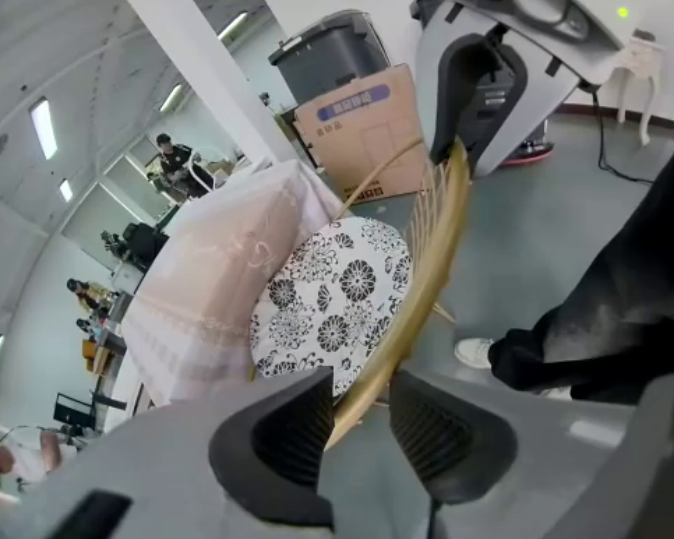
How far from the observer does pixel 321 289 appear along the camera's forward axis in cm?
42.2

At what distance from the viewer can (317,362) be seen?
0.331 metres

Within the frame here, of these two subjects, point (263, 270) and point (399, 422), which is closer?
point (399, 422)

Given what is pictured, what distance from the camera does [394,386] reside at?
9.3cm

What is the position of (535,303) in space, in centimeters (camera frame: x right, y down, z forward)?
(70.9, 12.8, 56.3)

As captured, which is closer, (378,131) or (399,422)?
(399,422)

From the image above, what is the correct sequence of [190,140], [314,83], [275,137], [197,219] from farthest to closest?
[190,140], [275,137], [314,83], [197,219]

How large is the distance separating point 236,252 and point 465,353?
71.7 cm

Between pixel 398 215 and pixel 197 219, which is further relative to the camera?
pixel 398 215

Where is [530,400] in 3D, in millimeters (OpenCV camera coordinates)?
(55, 39, 40)

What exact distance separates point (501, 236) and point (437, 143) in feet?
2.944

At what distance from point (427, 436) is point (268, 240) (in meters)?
0.439

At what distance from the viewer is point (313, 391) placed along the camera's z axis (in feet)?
0.245

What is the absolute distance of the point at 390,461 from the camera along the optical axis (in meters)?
0.552

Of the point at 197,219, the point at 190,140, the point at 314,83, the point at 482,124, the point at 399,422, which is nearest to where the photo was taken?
the point at 399,422

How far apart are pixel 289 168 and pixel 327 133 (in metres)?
0.712

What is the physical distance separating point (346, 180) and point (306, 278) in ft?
3.239

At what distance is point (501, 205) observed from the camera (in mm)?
818

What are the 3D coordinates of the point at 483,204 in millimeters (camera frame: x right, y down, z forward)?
(723, -328, 874)

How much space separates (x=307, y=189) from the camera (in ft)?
1.749

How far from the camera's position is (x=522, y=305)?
58.5 centimetres

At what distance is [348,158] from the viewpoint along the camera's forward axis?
3.673 ft

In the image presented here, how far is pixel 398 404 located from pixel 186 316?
16.55 inches
